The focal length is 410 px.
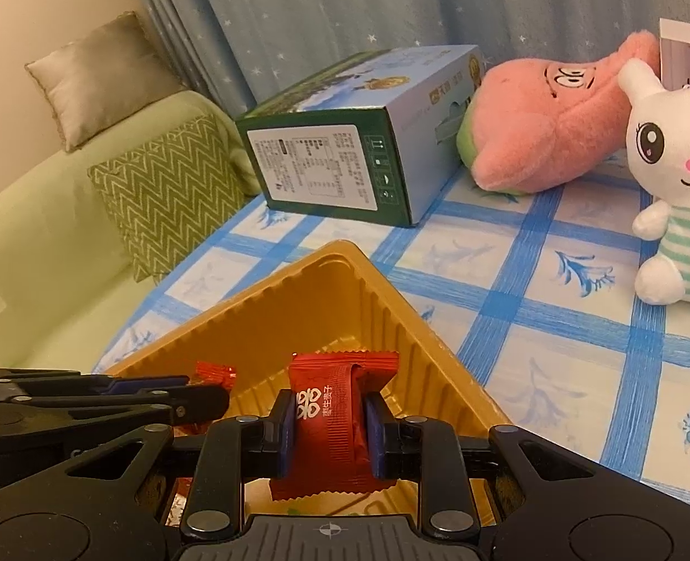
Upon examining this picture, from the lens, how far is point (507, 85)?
0.35 m

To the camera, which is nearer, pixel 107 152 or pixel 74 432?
pixel 74 432

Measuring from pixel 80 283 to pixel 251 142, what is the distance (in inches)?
38.16

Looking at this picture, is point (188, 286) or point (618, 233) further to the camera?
point (188, 286)

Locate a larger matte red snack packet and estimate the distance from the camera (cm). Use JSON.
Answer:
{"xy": [330, 434], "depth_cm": 12.3}

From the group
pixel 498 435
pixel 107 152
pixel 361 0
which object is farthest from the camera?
pixel 107 152

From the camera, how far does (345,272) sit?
11.36 inches

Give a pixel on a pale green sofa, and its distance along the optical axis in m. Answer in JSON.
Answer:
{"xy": [25, 250], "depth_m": 0.945}

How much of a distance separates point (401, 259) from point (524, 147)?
0.15m

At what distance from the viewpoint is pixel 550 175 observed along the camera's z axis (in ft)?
1.13

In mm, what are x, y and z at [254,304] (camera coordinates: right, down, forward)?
(-63, 17, 288)

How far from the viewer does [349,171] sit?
400 mm

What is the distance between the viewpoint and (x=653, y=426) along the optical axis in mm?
192

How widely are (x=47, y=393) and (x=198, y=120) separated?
1.11 metres

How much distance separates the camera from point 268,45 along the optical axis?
99.3cm

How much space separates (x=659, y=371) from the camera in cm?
21.5

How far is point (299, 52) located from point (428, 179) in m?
0.74

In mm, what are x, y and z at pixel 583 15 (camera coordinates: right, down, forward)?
(339, -378, 425)

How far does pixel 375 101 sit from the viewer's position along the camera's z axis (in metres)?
0.34
